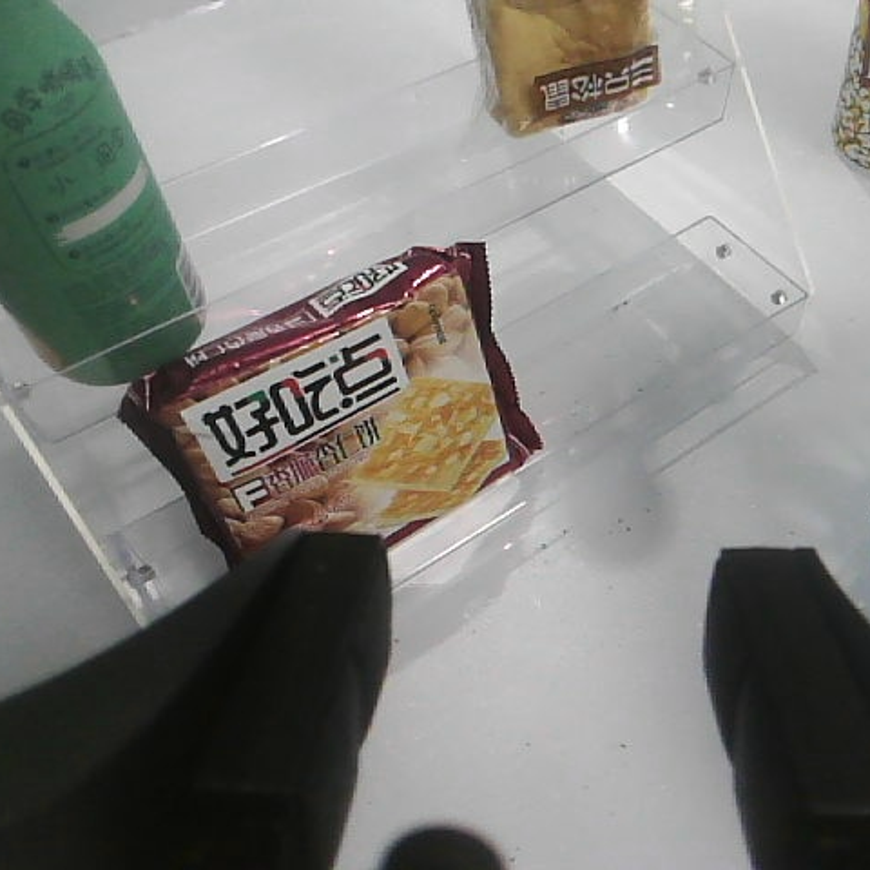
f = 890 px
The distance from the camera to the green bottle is 10.8in.
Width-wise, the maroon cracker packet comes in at 5.4in.
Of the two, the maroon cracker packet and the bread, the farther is the bread.
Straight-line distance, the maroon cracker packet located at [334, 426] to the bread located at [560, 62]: 7.4in.
